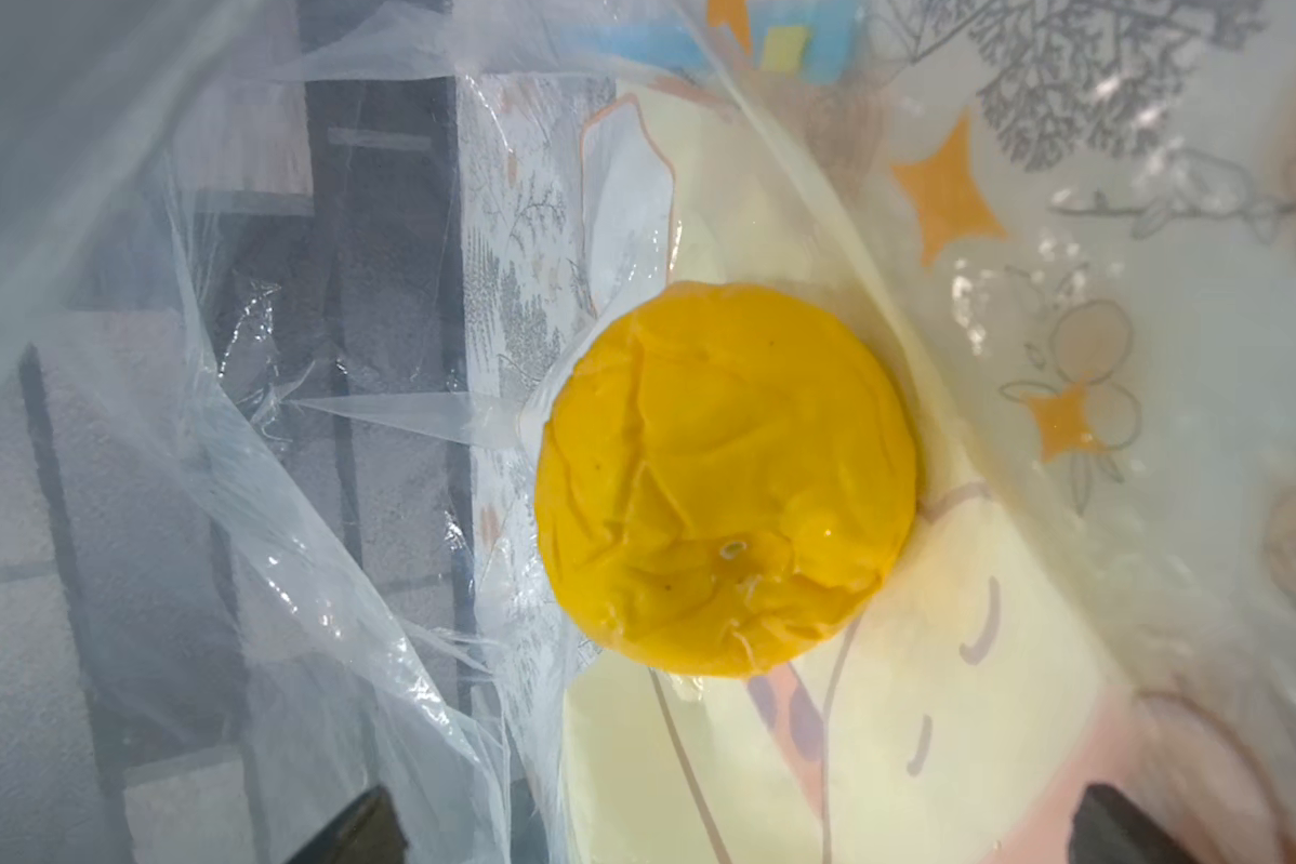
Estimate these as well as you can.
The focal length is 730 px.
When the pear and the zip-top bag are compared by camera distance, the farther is the zip-top bag.
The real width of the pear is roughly 6.5 cm.
